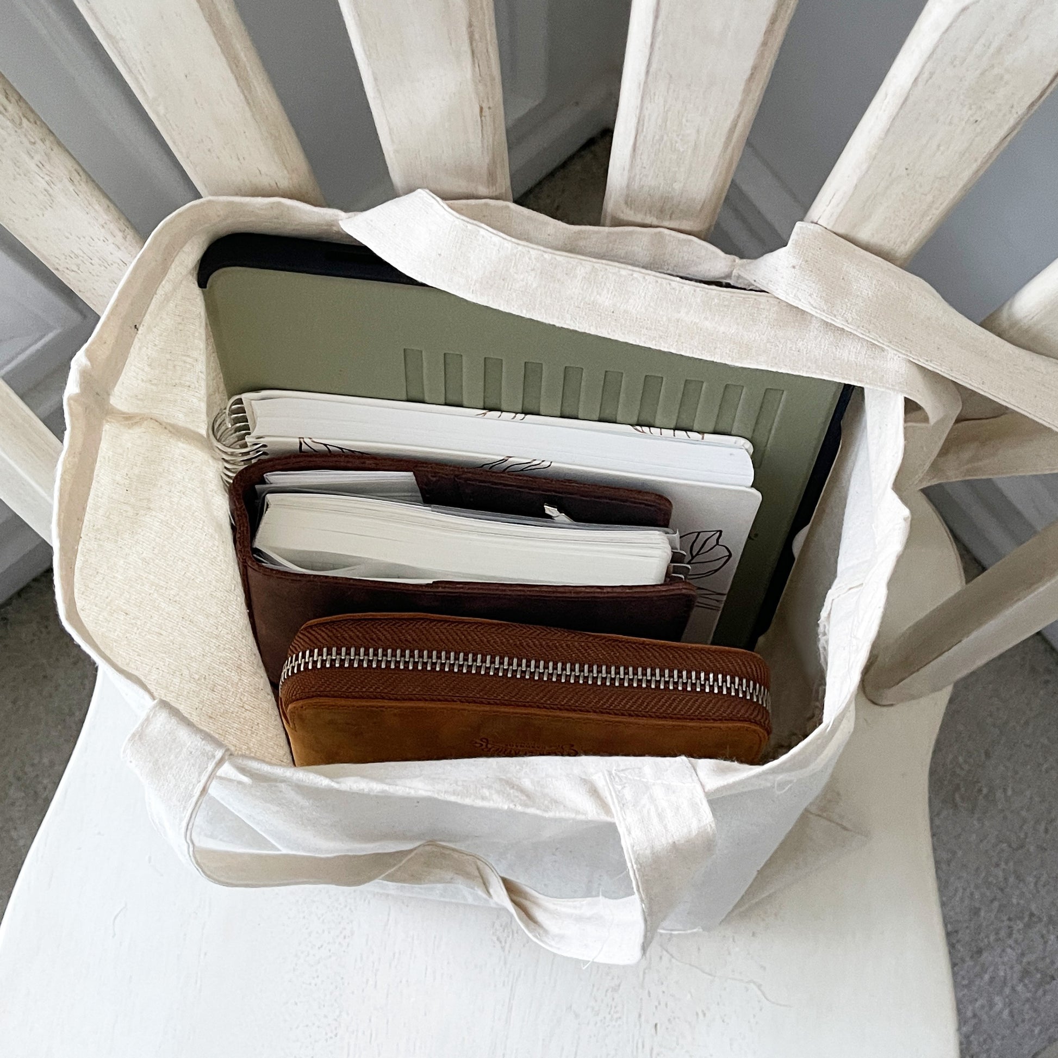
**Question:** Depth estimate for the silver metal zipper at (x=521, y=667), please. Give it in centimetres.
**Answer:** About 55 centimetres.

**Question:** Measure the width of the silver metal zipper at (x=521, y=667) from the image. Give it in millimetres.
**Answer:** Approximately 7 millimetres.

